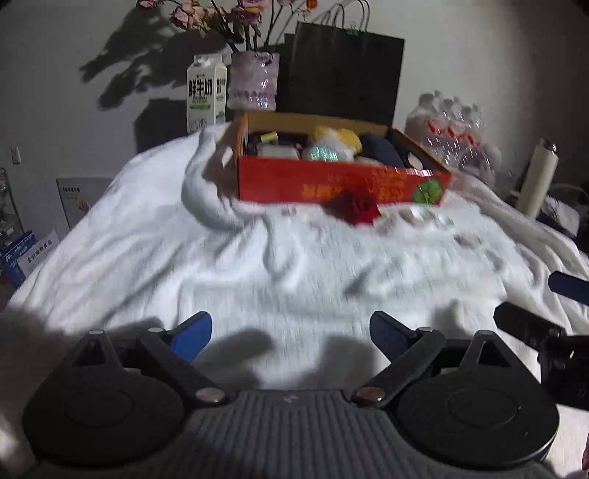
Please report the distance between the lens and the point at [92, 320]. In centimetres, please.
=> 18.2 cm
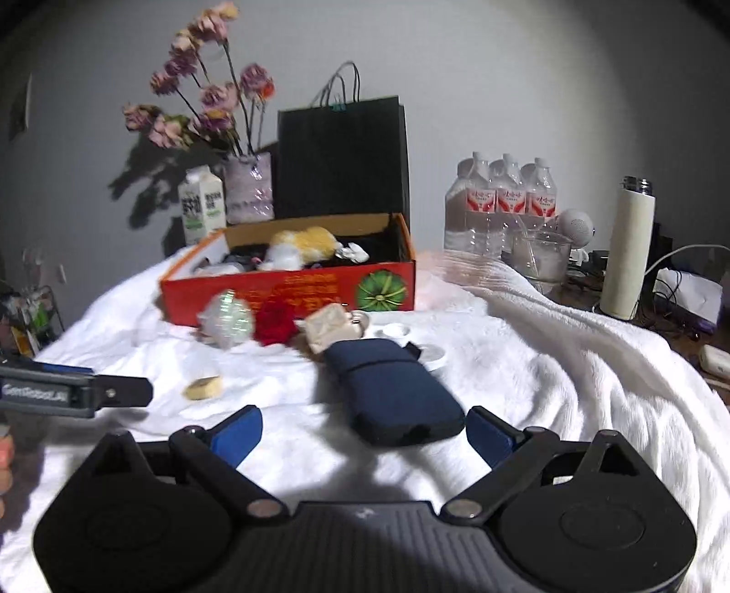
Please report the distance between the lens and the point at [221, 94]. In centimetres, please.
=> 46.5 cm
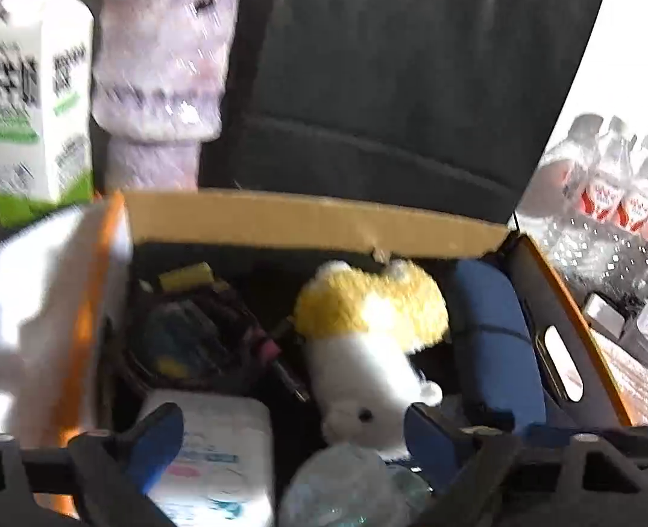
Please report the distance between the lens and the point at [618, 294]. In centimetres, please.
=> 54.4 cm
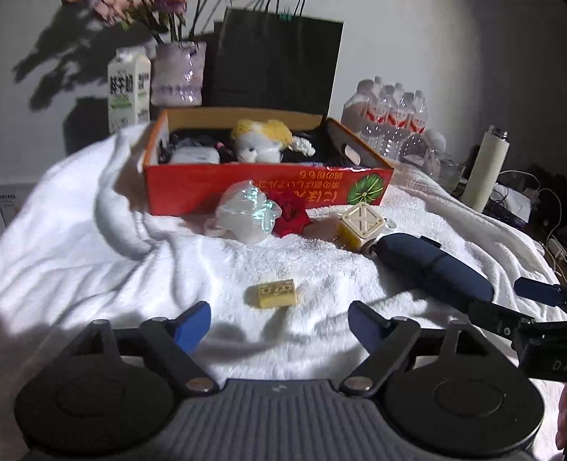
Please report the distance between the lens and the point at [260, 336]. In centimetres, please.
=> 19.3 cm
